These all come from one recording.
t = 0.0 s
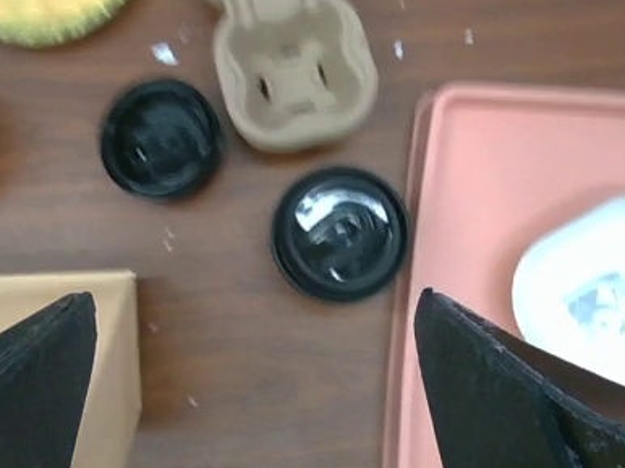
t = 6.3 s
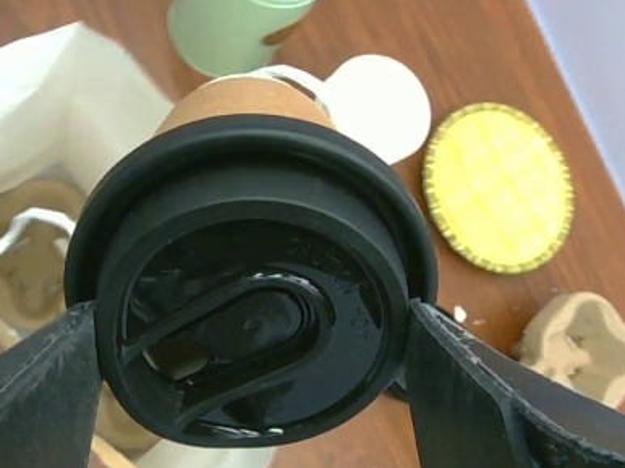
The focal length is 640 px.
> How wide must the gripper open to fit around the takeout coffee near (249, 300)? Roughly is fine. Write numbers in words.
Seventy-eight millimetres.
